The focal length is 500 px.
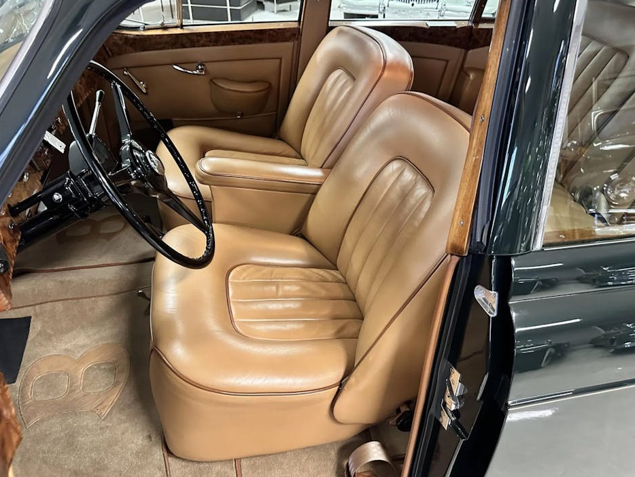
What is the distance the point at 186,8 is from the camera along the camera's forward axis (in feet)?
6.99

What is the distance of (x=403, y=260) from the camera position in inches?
42.1

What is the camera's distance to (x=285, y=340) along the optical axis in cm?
122

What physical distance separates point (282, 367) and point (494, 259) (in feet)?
1.78

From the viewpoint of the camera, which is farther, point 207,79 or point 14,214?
point 207,79

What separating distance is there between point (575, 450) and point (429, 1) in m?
2.26

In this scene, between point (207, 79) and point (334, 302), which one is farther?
point (207, 79)

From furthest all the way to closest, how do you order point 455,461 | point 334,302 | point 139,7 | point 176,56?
point 176,56 → point 334,302 → point 455,461 → point 139,7

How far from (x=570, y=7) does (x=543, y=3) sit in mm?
35

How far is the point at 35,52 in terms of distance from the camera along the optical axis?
0.61 m

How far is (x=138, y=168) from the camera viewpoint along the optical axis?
125 centimetres

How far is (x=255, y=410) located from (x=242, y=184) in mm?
784

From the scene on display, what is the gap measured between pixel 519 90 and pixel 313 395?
2.46ft

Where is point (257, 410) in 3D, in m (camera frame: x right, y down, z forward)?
(-0.13, 0.38, 1.11)

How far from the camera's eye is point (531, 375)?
80 centimetres

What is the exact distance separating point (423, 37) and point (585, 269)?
2.00 metres

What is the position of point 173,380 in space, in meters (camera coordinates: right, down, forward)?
(-0.32, 0.31, 1.08)

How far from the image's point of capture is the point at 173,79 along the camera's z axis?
90.1 inches

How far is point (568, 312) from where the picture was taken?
2.66 feet

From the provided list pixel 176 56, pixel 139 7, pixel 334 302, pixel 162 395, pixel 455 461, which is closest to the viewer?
pixel 139 7

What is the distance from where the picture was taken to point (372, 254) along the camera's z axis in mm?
1281

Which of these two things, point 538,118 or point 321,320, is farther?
point 321,320

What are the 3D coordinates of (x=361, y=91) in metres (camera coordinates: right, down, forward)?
(0.15, -0.51, 1.73)
